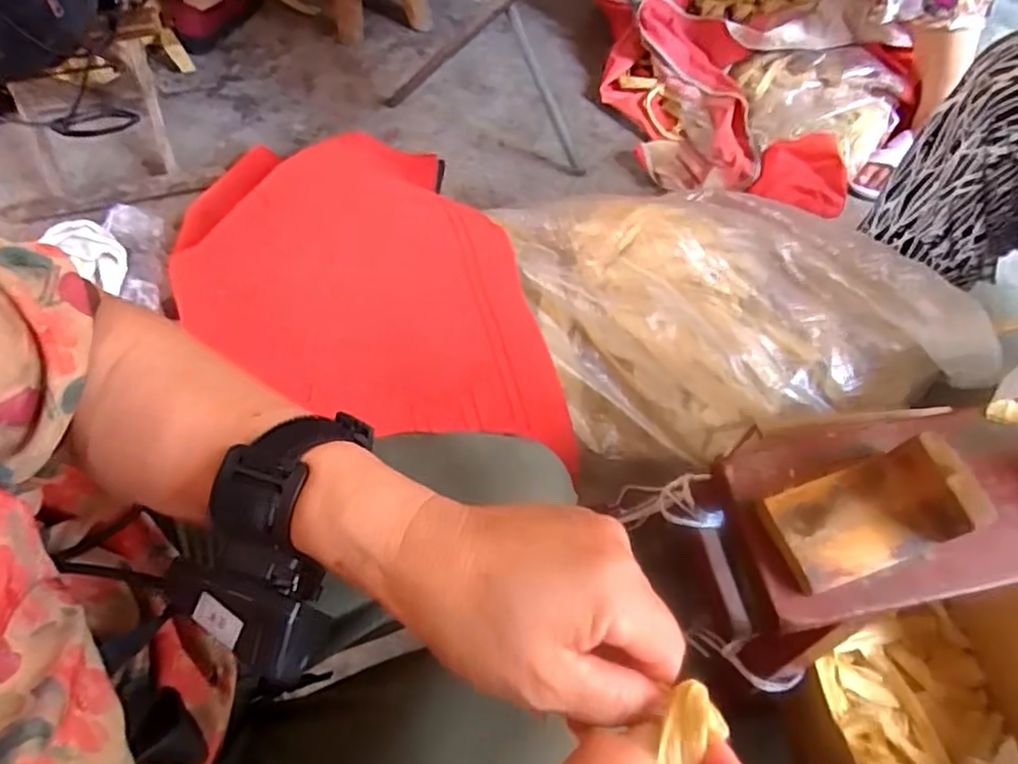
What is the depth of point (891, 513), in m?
0.382
